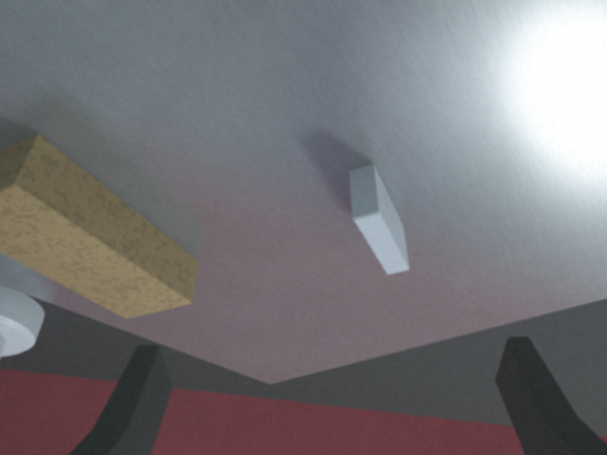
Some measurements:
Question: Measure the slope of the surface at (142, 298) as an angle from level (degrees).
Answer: 0

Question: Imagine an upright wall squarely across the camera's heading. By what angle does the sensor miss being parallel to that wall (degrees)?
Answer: 37

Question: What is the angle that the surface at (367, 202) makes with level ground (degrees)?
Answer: 90

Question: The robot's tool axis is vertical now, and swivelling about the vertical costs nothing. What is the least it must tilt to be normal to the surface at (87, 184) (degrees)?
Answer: 90

